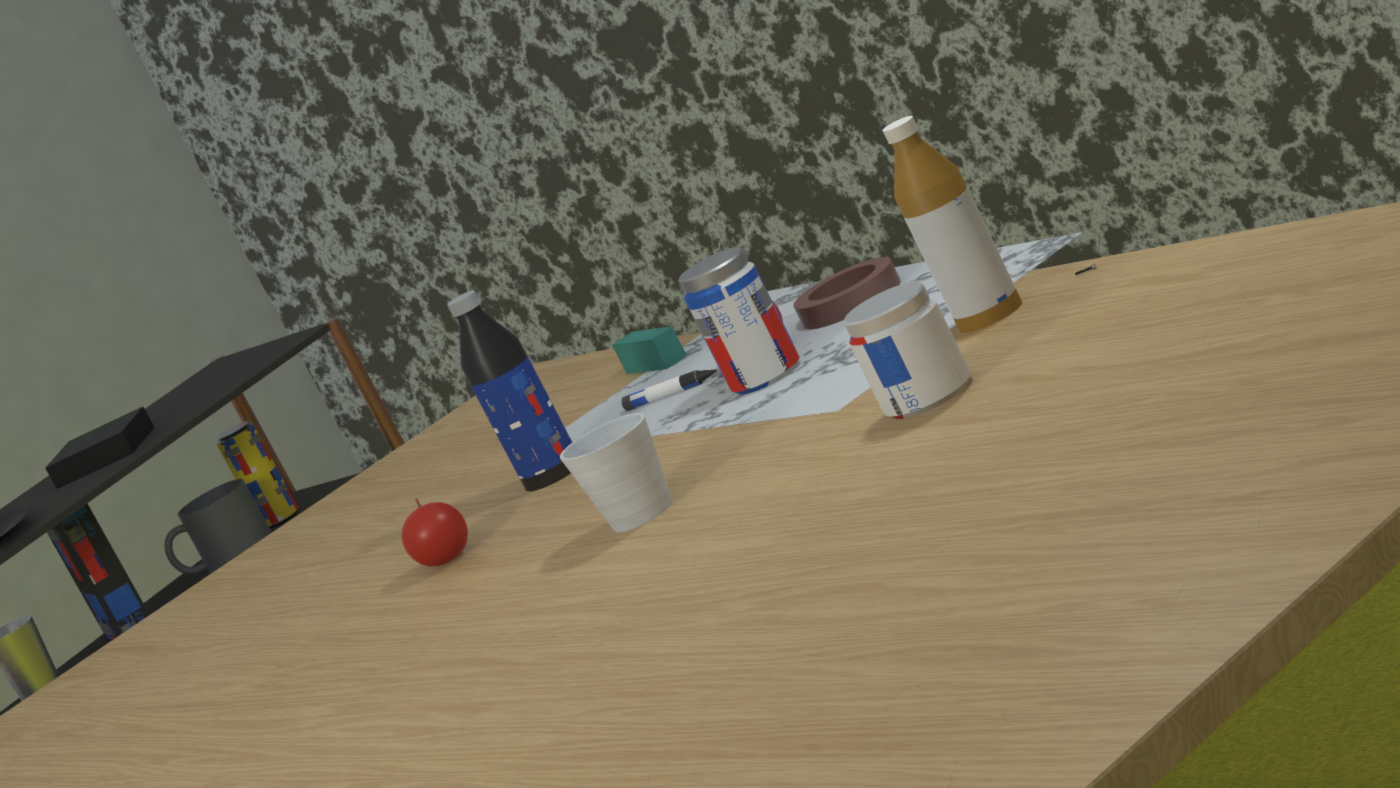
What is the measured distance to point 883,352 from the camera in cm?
279.8

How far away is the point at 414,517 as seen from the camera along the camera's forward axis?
3.096m

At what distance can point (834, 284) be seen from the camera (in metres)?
3.353

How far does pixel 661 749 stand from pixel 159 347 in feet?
15.317

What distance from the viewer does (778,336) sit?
3.160 m

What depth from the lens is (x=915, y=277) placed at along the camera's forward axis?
3294 millimetres

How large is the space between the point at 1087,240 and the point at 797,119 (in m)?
0.608

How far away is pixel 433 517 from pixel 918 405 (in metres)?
0.532

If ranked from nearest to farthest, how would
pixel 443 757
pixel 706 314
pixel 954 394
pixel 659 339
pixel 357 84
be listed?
pixel 443 757
pixel 954 394
pixel 706 314
pixel 659 339
pixel 357 84

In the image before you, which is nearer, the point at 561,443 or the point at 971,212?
the point at 971,212

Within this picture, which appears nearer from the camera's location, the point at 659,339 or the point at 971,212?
the point at 971,212

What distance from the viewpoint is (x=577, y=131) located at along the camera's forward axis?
20.932ft

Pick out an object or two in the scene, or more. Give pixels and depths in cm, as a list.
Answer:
- jar [906, 350]: 279.4 cm
- block [649, 350]: 344.7 cm

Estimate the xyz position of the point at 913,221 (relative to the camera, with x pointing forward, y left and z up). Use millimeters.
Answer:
(2970, -194, 157)

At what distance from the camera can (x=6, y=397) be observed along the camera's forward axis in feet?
21.444

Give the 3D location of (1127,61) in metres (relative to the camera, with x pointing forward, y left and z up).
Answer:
(5.616, -0.734, 0.571)

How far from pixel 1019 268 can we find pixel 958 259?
0.575ft

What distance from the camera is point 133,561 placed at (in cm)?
668.3
